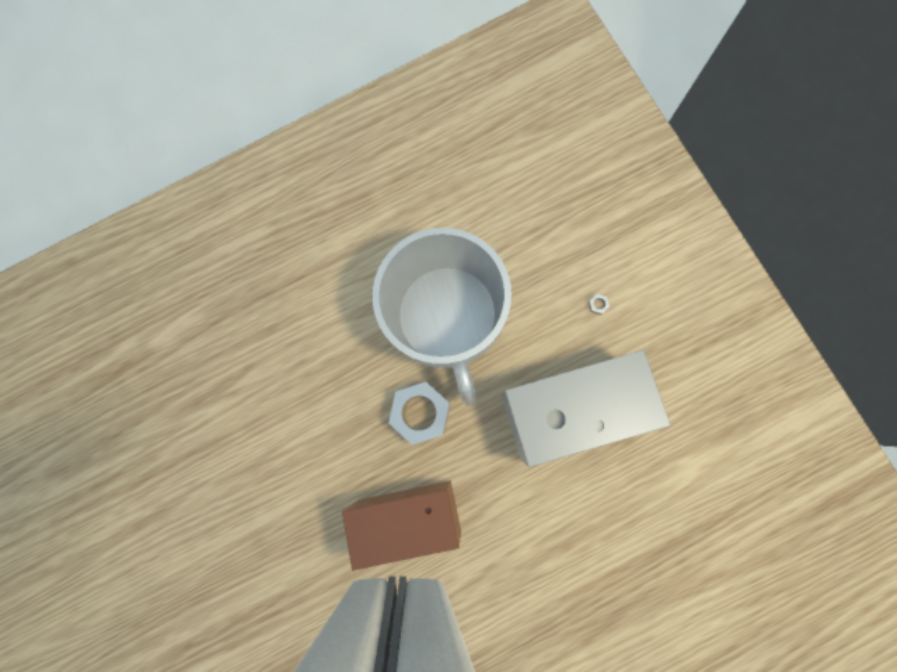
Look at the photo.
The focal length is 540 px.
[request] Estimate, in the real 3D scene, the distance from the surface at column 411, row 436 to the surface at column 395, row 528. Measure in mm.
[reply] 64 mm
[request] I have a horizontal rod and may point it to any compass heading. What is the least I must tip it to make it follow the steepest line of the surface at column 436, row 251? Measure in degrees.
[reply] 87°
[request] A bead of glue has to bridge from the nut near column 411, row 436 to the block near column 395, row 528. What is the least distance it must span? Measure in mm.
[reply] 31 mm
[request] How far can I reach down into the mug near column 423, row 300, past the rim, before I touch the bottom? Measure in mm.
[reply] 65 mm
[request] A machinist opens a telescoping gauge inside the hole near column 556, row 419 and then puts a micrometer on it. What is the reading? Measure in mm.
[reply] 12 mm
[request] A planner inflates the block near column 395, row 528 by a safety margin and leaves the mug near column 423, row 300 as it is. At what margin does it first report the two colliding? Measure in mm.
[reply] 53 mm
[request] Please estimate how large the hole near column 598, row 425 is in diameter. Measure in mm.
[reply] 7 mm
